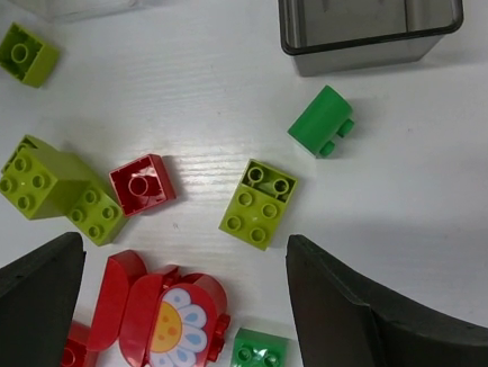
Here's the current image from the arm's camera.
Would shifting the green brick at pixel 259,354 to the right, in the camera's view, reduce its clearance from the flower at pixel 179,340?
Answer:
No.
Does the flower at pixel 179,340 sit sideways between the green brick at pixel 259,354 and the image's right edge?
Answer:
No.
